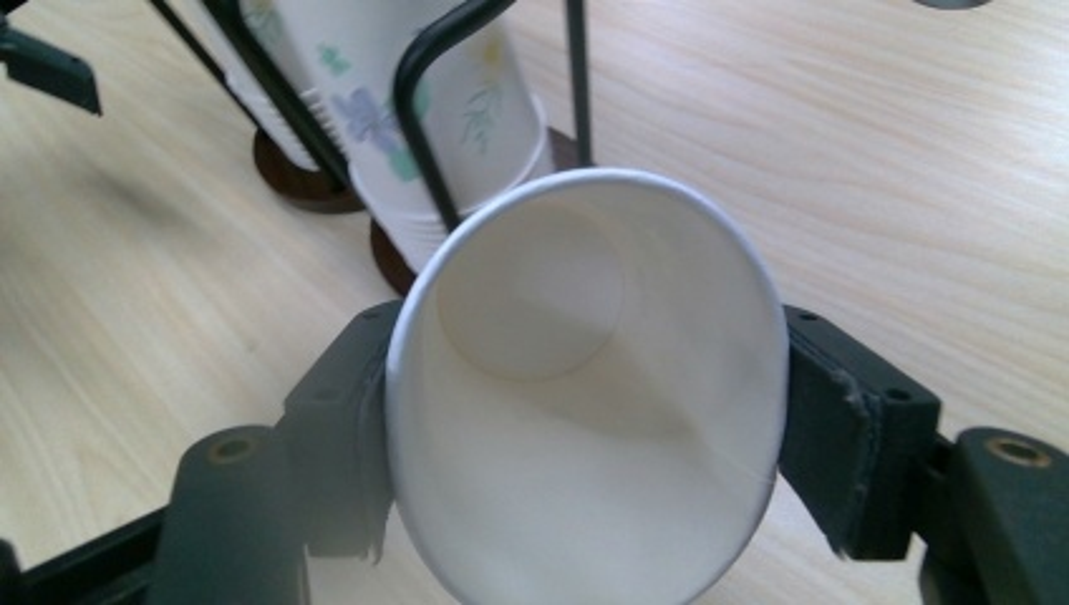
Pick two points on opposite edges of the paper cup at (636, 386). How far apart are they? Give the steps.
Physical size ≈ 6.0 cm
Endpoints: (387, 386), (785, 386)
Size in pixels = 785 − 387 = 398 px
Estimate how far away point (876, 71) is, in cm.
25.8
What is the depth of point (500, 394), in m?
0.14
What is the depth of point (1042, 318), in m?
0.20
